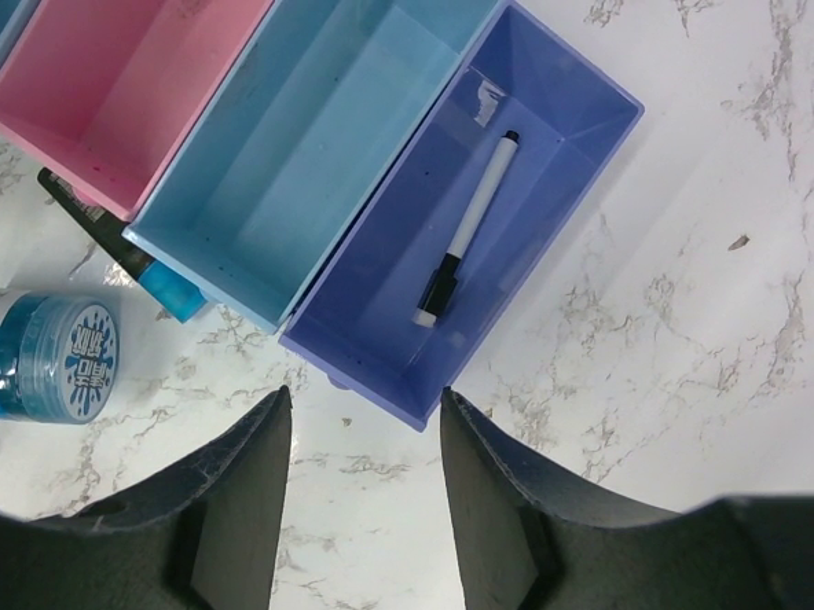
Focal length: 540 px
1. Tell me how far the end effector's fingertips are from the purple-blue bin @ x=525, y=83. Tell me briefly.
About 0.197 m straight-line.
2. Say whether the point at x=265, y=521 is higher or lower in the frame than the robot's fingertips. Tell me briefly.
The point at x=265, y=521 is lower in the frame.
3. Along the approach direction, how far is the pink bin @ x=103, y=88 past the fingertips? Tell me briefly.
0.189 m.
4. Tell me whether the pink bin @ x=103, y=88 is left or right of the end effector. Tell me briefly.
Left, that's it.
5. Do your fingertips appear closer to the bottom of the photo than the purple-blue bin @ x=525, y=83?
Yes.
